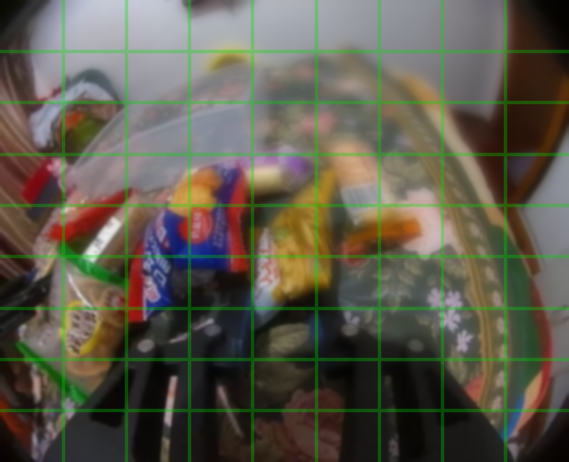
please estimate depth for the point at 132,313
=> 9.2 cm.
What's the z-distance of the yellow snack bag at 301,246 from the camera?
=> 10.1 cm.
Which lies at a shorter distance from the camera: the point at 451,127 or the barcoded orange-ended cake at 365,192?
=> The barcoded orange-ended cake at 365,192.
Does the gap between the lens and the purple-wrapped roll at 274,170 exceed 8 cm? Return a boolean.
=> True
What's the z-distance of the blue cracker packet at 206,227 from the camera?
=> 9.6 cm.
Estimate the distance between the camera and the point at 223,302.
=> 12.7 cm.
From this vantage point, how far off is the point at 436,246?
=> 11.5 cm.
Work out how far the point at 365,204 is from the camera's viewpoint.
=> 12.2 cm.
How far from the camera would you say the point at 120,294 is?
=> 11.4 cm.
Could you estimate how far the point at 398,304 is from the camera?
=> 10.5 cm.
